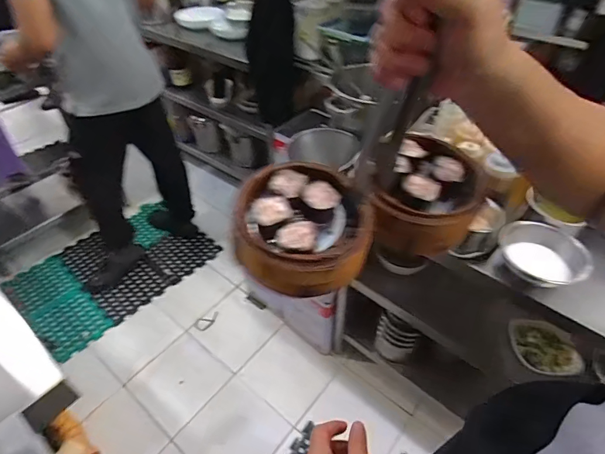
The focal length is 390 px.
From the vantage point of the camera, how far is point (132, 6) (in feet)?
4.486

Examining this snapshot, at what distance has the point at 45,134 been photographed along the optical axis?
2105mm

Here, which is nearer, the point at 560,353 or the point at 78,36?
the point at 560,353

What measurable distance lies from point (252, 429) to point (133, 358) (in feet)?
1.969

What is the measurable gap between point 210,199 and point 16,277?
1024mm

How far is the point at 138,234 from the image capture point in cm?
208.9

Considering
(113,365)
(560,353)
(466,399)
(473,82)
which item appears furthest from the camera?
(113,365)

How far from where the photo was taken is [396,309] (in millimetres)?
1157

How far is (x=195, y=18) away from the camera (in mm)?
1857

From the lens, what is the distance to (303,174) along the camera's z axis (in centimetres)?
42.3

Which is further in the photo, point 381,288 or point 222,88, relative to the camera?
point 222,88

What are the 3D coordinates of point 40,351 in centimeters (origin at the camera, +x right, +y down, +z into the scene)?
(-50.7, 24.1, 75.0)

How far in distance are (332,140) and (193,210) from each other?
1.168 m

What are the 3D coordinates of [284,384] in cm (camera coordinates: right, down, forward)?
(-6.8, 60.0, 147.7)

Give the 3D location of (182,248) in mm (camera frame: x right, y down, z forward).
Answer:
(-632, 112, 2040)

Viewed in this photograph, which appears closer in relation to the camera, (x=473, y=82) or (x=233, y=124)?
(x=473, y=82)

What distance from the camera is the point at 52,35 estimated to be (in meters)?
1.298

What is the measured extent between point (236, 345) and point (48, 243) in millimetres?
1214

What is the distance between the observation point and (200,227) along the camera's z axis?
2.112 metres

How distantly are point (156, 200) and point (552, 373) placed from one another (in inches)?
72.65

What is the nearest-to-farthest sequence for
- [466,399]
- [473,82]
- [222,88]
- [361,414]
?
1. [473,82]
2. [466,399]
3. [361,414]
4. [222,88]

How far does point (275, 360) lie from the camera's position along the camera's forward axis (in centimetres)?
152.7

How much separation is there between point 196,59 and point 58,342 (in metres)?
1.469
